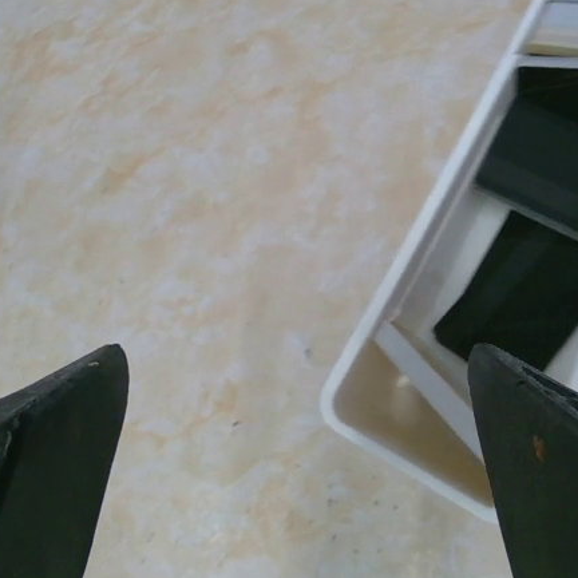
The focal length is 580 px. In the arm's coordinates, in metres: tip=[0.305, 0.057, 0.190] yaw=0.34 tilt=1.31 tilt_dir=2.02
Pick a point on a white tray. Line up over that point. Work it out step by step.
White tray: pixel (394, 396)
Where the gripper would land: (404, 430)
Error right in the image: about -0.003 m
Error up in the image: about 0.015 m
Image right, in the arm's axes = (cos(yaw), sin(yaw)) = (cos(0.34), sin(0.34)) = (0.943, 0.333)
Image up, in the arm's axes = (-sin(yaw), cos(yaw)) = (-0.333, 0.943)
Move = error right * image right + error up * image up = -0.003 * (0.943, 0.333) + 0.015 * (-0.333, 0.943) = (-0.008, 0.013) m
Goal = tip + move = (0.305, 0.057) + (-0.008, 0.013) = (0.297, 0.070) m
Distance to move = sqrt((-0.008)^2 + 0.013^2) = 0.015 m
Lined up before moving (within 0.02 m)? 0.015 < 0.02, so yes
